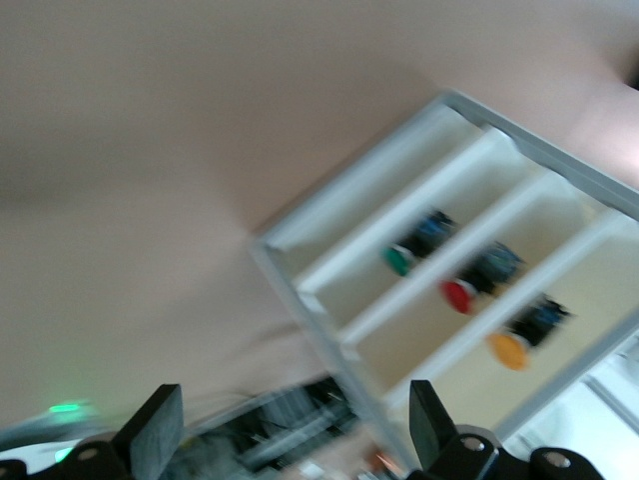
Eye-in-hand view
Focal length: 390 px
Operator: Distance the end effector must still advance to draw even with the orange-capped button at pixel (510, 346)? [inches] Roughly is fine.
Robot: 8 in
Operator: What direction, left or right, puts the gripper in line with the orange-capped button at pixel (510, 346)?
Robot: right
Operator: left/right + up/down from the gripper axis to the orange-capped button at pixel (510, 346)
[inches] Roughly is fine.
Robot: 7 in to the right; 2 in down
